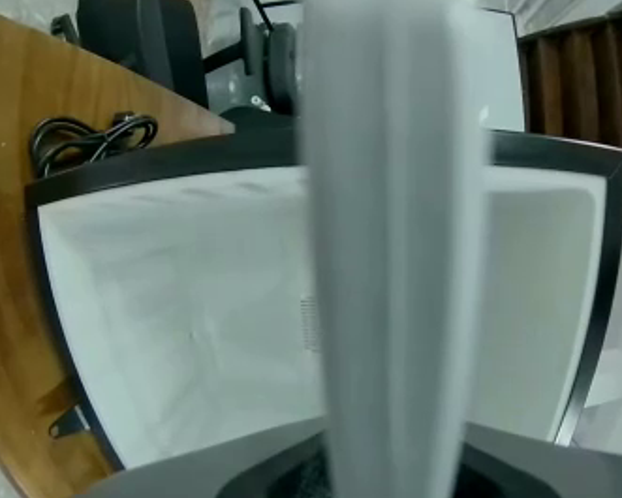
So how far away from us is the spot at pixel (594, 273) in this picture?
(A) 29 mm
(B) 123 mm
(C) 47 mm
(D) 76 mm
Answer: B
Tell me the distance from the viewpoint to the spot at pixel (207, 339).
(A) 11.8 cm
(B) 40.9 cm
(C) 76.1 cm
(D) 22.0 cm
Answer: B
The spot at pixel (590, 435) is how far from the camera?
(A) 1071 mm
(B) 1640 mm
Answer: A
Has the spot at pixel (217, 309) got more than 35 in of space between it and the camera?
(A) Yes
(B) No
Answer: B
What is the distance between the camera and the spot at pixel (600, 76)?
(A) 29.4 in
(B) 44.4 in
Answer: B
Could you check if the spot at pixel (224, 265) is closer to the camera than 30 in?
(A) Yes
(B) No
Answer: A
